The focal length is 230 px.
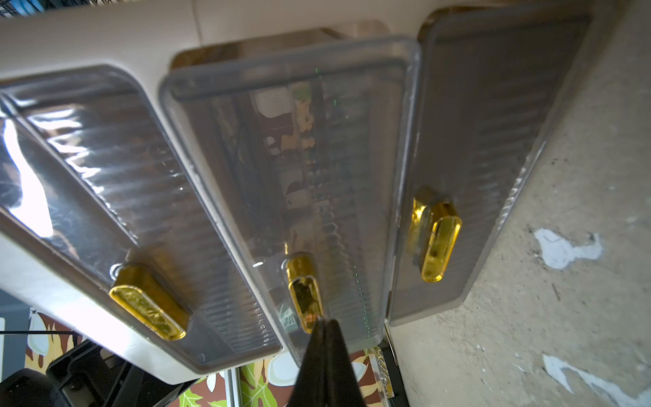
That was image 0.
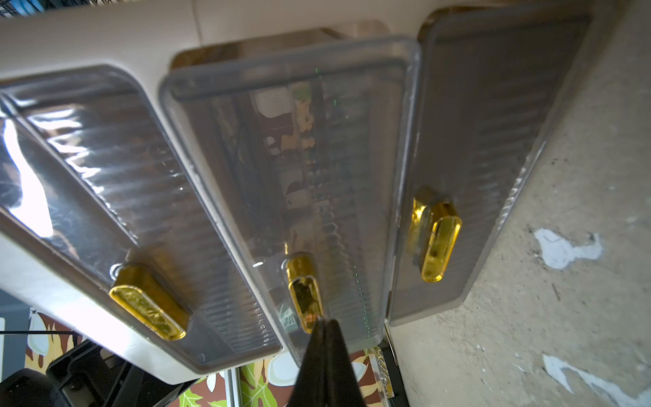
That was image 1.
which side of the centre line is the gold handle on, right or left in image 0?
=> left
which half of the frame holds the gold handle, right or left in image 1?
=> left
